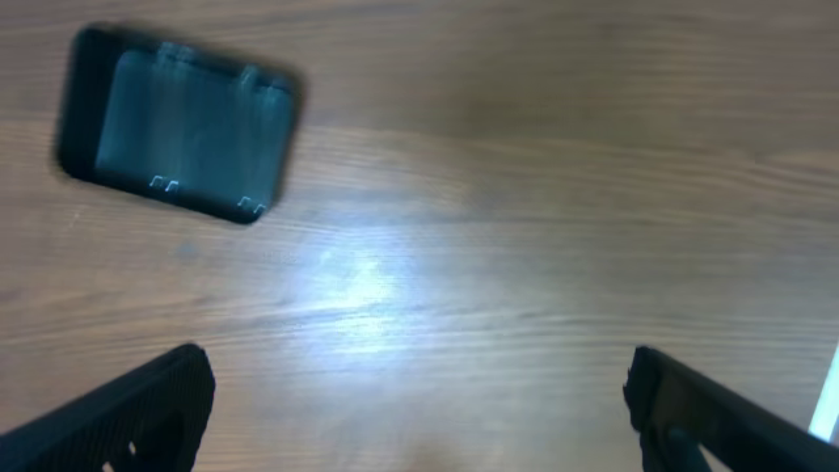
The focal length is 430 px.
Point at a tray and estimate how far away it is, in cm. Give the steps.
Position in the image: (177, 125)
Opposite edges: (154, 199), (196, 47)
Size in the image = √((196 − 154)² + (199 − 47)²) = 158 px
True size ≈ 14.4 cm
Depth = focal length × true size / size in the image = 430 × 14.4 / 158 = 39.2 cm
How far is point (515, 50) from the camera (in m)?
0.397
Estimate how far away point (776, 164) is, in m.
0.411
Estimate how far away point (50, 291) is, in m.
0.404
